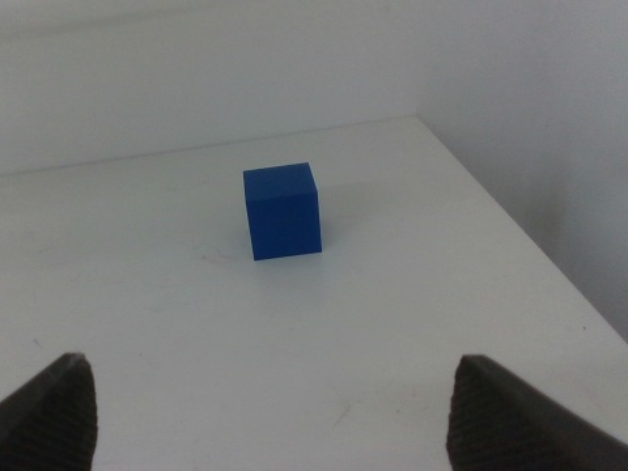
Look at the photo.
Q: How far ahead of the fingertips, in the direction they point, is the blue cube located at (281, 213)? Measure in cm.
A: 29.4cm.
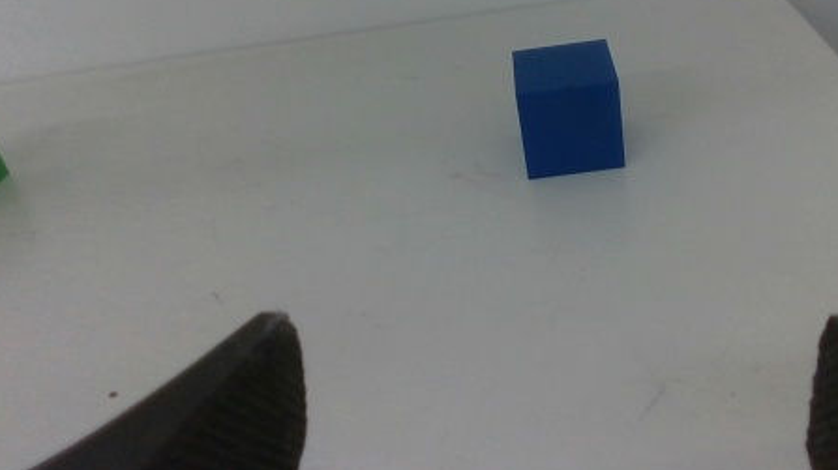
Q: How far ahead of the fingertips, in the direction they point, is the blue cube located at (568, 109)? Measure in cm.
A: 29.3cm.
